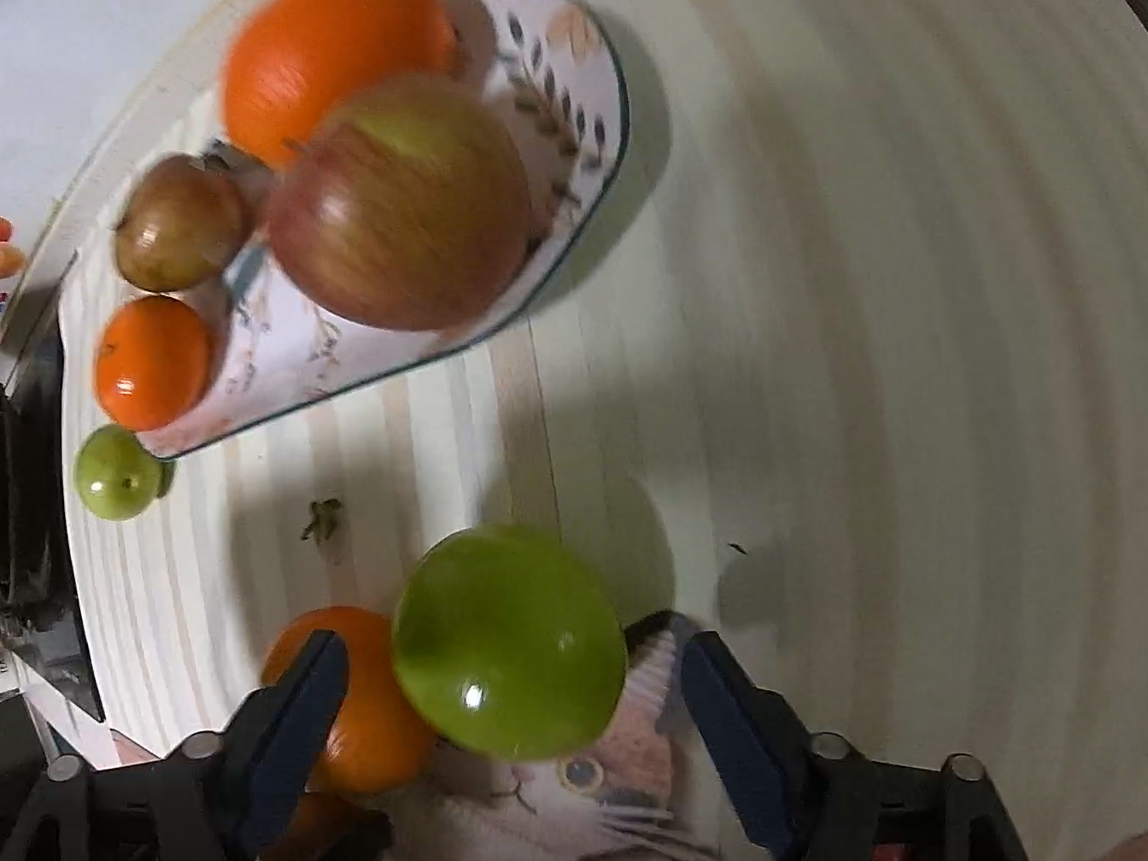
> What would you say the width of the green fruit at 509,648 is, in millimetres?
54 millimetres
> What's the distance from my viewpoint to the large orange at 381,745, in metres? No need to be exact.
0.14 metres
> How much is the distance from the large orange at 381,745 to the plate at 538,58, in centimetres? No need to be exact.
22 centimetres
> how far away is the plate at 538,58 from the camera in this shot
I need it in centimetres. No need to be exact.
13 centimetres
